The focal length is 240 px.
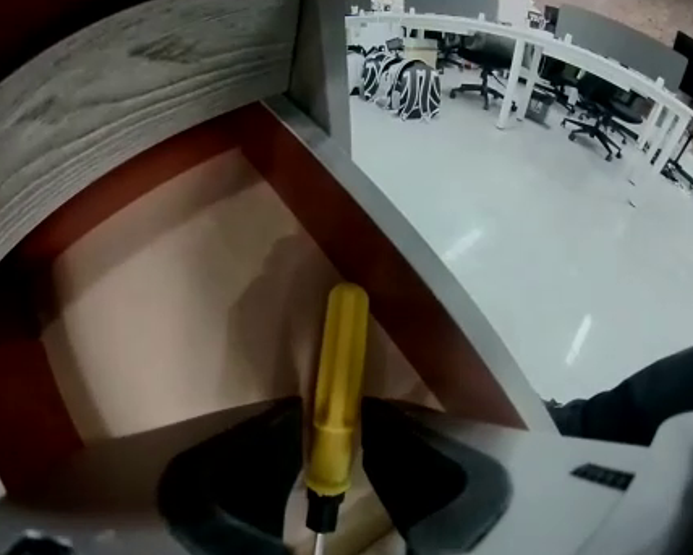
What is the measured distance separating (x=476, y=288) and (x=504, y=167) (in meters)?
1.01

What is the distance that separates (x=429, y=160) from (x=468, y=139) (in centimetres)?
50.6

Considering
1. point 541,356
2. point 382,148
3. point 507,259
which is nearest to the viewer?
point 541,356

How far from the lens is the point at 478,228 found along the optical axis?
40.15 inches

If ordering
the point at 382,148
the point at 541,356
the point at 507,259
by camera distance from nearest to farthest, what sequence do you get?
the point at 541,356
the point at 507,259
the point at 382,148

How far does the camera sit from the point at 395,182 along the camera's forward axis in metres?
1.20

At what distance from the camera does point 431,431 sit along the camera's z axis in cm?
6.7

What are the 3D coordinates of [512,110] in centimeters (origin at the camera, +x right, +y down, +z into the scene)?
(169.9, -170.2, 195.5)

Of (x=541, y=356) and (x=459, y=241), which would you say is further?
(x=459, y=241)

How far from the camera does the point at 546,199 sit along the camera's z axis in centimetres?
115.7

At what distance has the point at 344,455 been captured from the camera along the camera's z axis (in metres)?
0.09

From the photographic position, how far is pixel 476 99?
207.8 cm

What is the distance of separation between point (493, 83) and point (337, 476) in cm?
337.0

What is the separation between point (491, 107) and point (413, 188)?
6.052 feet

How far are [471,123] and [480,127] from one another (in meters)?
0.07

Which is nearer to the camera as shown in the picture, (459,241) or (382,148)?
(459,241)

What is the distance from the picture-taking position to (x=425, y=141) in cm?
147.0

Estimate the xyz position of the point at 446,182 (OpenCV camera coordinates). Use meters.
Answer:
(0.532, -0.510, 1.213)

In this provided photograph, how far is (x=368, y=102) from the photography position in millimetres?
1900

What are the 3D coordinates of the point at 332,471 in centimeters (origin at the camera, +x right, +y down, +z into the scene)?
(-0.5, 8.8, 9.1)

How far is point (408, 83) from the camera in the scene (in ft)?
4.89

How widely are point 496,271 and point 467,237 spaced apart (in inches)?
7.63
